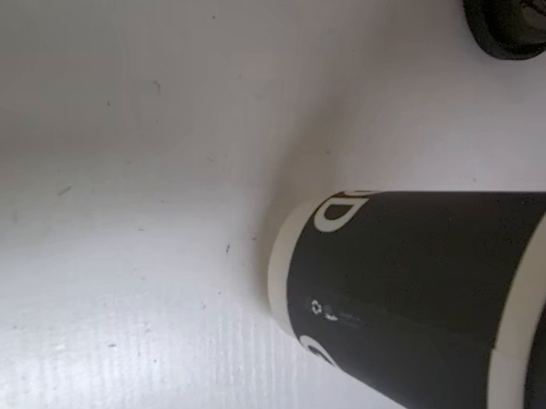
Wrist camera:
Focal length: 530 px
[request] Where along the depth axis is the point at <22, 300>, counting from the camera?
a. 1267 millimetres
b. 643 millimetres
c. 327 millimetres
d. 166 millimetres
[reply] d
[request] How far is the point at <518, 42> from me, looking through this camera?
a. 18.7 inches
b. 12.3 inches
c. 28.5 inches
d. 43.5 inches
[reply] b
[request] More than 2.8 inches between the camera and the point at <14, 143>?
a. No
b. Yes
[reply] b
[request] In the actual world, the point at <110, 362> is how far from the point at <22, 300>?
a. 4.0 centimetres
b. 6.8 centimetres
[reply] a
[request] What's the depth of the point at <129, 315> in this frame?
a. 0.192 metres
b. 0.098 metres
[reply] a
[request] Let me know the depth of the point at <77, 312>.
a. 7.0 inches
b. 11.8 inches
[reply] a
